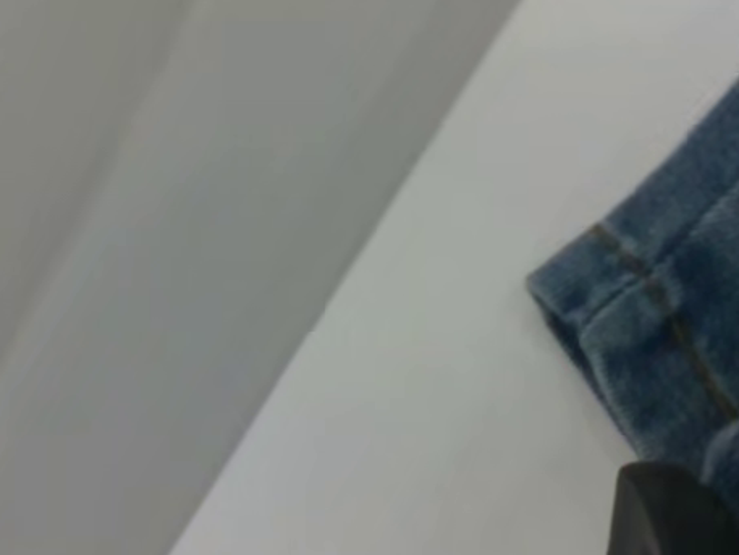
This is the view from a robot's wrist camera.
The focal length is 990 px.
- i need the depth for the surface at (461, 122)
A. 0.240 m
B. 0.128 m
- A
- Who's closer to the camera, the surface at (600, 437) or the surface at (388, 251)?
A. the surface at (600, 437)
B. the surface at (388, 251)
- A
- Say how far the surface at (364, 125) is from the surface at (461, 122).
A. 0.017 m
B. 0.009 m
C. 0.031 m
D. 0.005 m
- C
